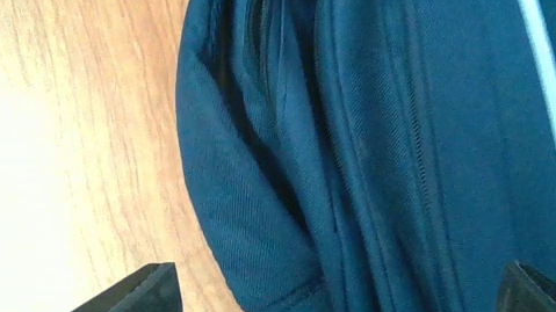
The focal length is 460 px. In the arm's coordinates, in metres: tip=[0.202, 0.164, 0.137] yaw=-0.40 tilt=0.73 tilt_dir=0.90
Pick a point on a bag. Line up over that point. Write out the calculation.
Bag: at (440, 85)
Where the gripper would land: (293, 269)
Offset right in the picture ≈ 0.050 m
Offset up in the picture ≈ 0.067 m
Picture right, in the arm's axes = (cos(yaw), sin(yaw)) = (cos(-0.40), sin(-0.40)) = (0.921, -0.389)
Picture up, in the arm's axes = (-sin(yaw), cos(yaw)) = (0.389, 0.921)
Move = offset right · picture right + offset up · picture up = 0.050 · (0.921, -0.389) + 0.067 · (0.389, 0.921) = (0.072, 0.042) m
Target = tip + move = (0.202, 0.164) + (0.072, 0.042) = (0.274, 0.206) m
Distance to move = √(0.072² + 0.042²) = 0.083 m
Lined up before the move (within 0.02 m)? 0.083 ≥ 0.02, so no
